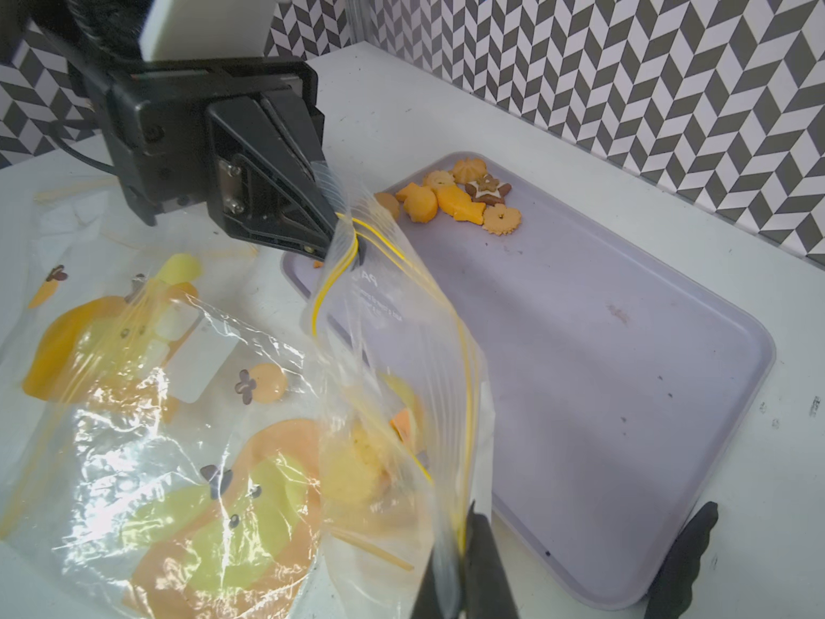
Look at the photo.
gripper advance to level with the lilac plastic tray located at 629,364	20.0 cm.
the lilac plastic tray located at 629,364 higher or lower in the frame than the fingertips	Higher.
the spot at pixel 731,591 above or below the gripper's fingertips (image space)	Below.
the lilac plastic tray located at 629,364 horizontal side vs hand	Right.
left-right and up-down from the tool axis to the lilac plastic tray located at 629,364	Right: 16.8 cm and down: 7.3 cm.
